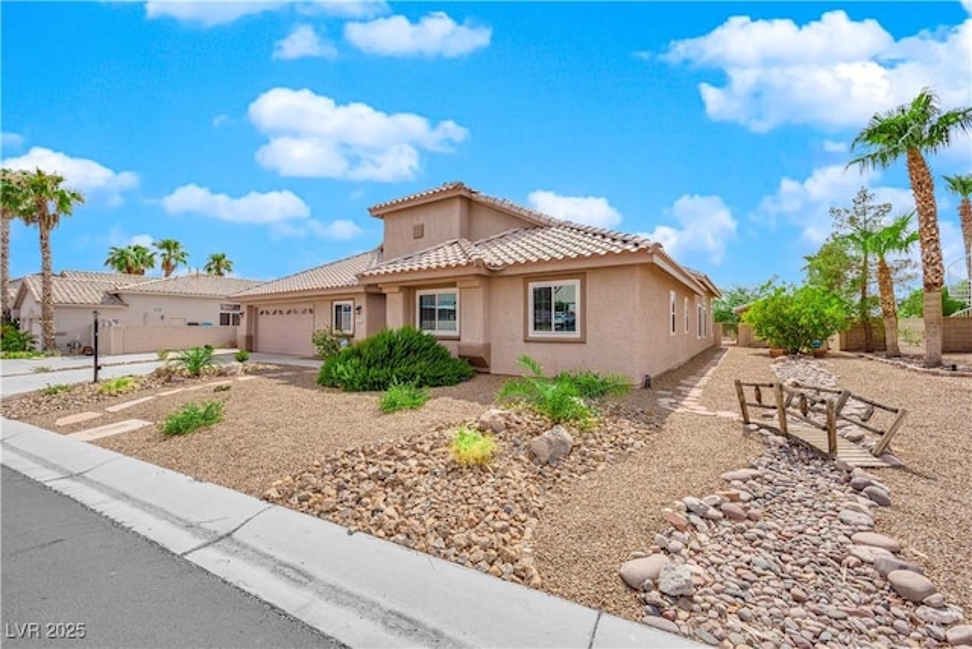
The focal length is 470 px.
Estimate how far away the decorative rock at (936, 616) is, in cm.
336.3
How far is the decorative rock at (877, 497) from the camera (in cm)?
514.5
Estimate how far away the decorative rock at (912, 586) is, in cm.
359.4
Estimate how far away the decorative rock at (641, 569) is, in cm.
379.5
